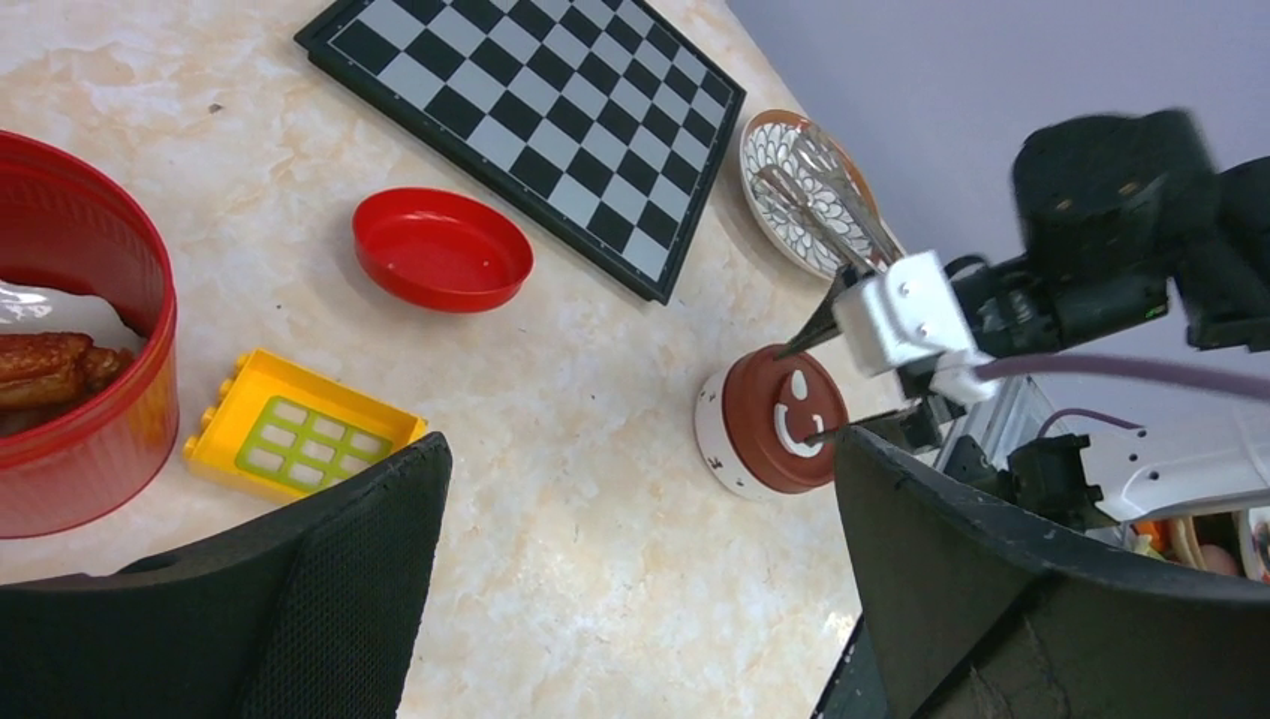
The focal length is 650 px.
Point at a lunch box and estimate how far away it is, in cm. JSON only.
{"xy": [772, 423], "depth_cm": 47.8}
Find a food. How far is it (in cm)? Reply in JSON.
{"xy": [45, 372], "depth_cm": 24.4}
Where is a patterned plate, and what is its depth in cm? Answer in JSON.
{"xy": [772, 143], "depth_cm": 69.3}
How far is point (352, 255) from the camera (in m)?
0.411
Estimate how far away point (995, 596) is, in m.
0.081
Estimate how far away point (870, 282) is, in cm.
28.6
